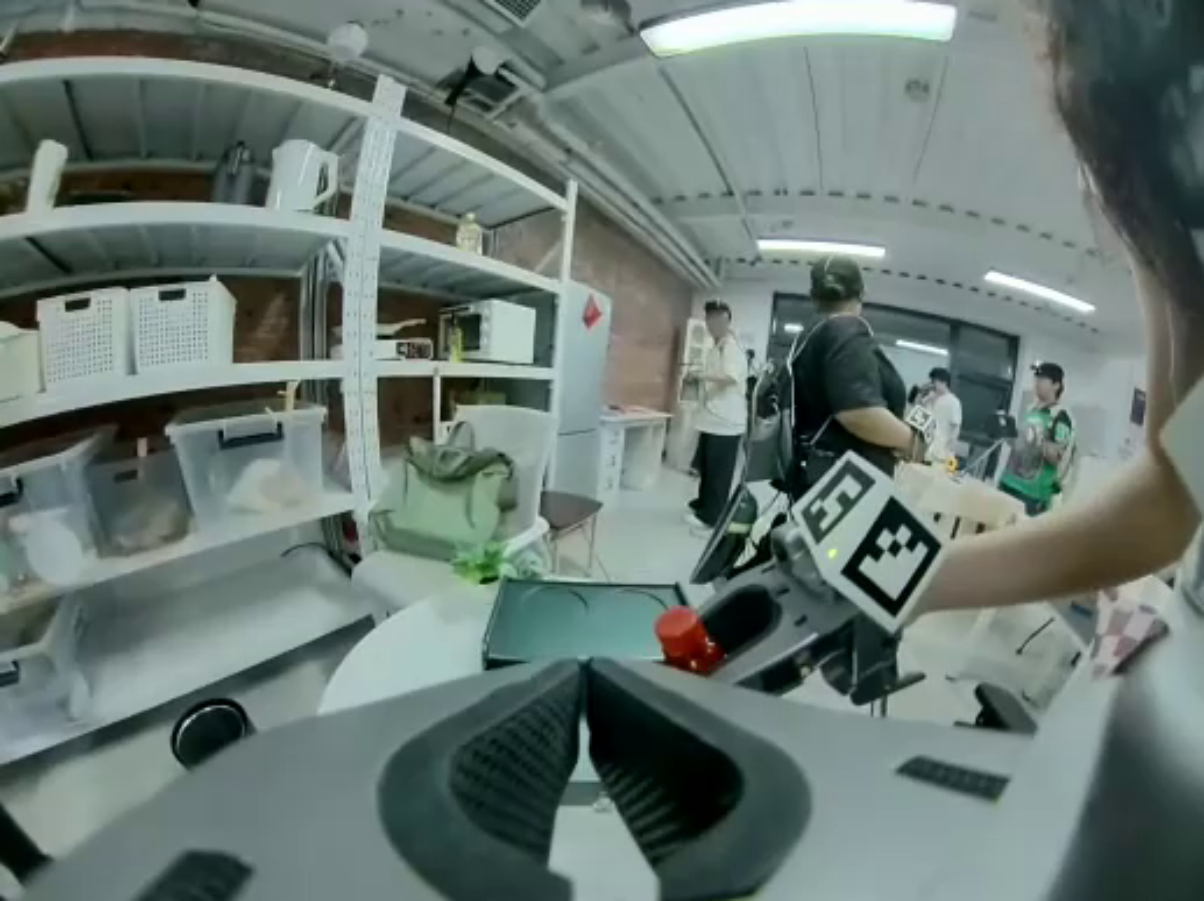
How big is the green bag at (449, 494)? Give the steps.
Real size ~ 38.6 cm
Endpoints: (418, 553), (474, 448)
Size in the image = sqrt((474 - 418)**2 + (553 - 448)**2) = 119 px
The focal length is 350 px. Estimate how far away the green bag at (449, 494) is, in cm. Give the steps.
Depth = focal length * real size / size in the image = 350 * 38.6 / 119 = 113.5 cm
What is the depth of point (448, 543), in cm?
100.1
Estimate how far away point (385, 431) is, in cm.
169.7
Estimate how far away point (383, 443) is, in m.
1.698
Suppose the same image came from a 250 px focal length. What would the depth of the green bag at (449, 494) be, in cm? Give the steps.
Depth = focal length * real size / size in the image = 250 * 38.6 / 119 = 81.1 cm
